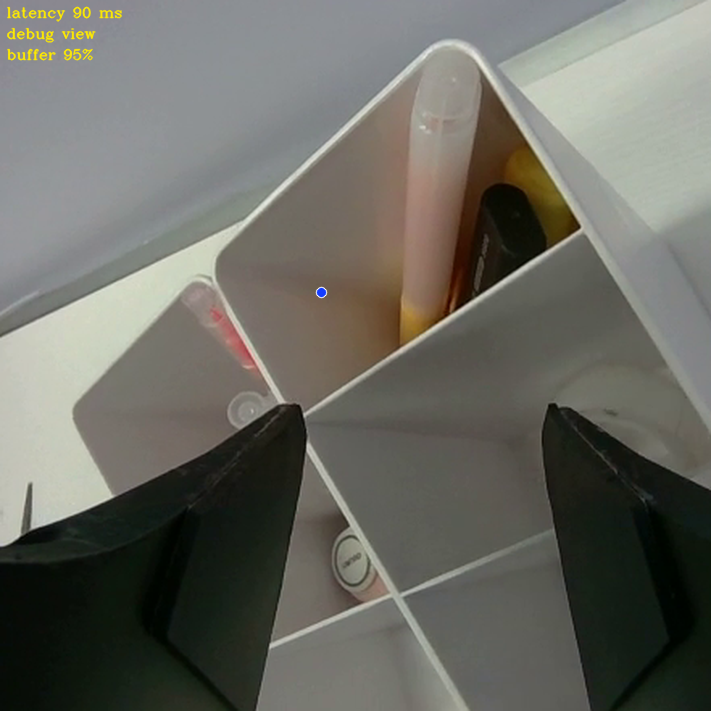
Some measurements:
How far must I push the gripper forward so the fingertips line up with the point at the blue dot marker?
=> about 57 mm
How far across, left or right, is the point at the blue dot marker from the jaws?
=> 31 mm to the left
